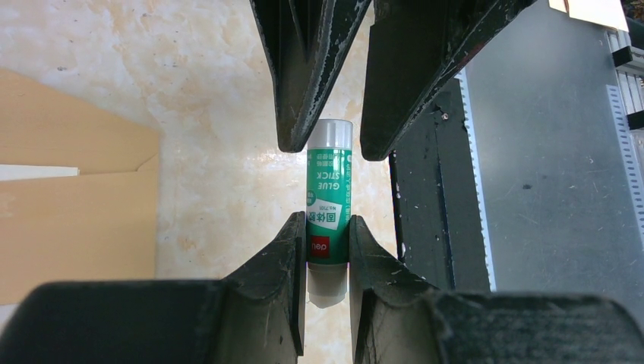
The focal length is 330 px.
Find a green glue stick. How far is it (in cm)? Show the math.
Location: (329, 144)
Endpoints: (327, 306), (329, 119)
Size in the image = sqrt((329 - 327)^2 + (306 - 119)^2) = 187 px
Real size ≈ 7.8 cm
Depth = focal length * real size / size in the image = 330 * 7.8 / 187 = 13.8 cm
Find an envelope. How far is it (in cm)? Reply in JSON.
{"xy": [79, 219], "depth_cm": 24.3}
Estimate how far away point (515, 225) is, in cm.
42.2
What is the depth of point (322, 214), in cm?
13.3
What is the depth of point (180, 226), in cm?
27.1
